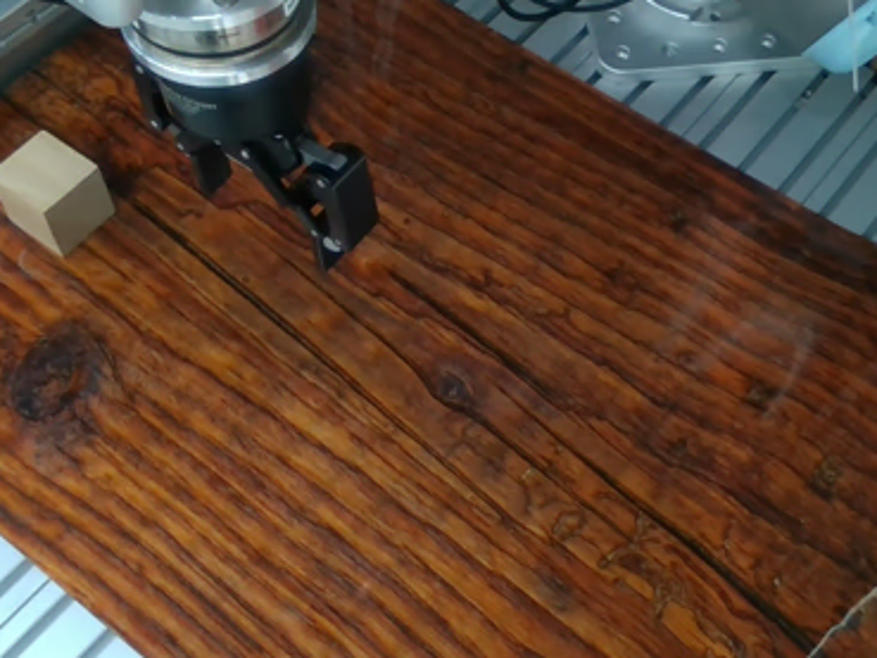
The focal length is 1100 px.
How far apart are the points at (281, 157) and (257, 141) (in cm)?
1.6
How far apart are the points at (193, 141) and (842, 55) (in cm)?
54.2
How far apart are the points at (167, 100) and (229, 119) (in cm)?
3.5
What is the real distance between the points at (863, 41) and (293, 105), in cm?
52.8
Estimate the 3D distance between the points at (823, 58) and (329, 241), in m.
0.503
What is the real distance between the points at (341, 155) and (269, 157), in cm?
4.3
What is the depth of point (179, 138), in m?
0.617
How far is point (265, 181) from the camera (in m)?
0.571
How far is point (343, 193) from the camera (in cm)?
55.0
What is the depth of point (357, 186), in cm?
55.8
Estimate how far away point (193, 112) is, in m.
0.517
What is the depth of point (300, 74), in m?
0.525
